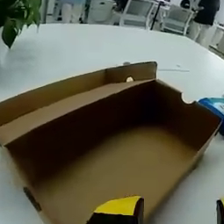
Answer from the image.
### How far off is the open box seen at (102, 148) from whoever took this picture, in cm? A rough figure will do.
That's 31 cm.

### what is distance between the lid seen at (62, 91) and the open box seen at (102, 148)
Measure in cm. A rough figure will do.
16 cm

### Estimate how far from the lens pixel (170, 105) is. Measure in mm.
Approximately 337 mm.

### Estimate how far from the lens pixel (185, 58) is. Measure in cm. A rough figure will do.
77 cm from the camera.

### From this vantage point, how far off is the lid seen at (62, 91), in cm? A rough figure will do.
It's about 40 cm away.

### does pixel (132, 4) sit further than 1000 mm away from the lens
yes

